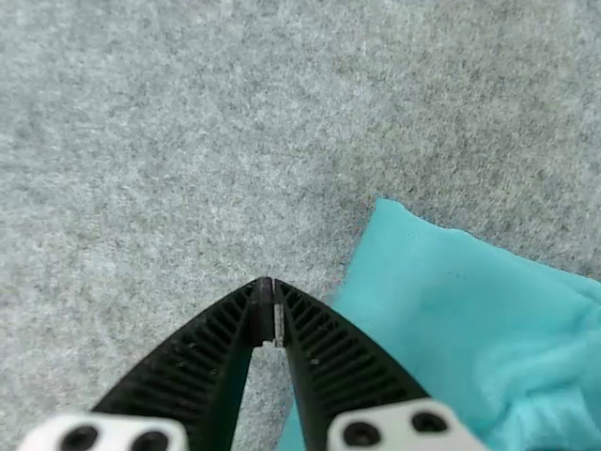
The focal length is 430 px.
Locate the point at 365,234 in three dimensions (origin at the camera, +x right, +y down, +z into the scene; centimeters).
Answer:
(2.9, 0.5, 16.4)

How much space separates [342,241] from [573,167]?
0.10 meters

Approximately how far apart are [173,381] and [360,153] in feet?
0.36

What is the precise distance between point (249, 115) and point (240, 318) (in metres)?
0.08

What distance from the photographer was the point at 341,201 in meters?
0.17

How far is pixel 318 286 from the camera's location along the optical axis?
0.17 metres

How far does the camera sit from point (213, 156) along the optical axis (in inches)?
6.33

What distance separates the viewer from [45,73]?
0.15m

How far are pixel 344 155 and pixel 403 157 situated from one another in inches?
0.94

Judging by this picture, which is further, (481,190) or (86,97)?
(481,190)

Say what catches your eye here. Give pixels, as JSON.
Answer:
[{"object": "cloth", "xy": [470, 320]}]

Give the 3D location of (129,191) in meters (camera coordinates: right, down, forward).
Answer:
(-0.060, -0.011, 0.160)

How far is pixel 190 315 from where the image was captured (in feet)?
0.56

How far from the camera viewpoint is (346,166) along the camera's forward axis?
6.56 inches

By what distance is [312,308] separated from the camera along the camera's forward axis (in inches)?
4.55

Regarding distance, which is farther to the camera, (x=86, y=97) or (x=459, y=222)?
(x=459, y=222)

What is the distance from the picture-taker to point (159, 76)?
0.15 m
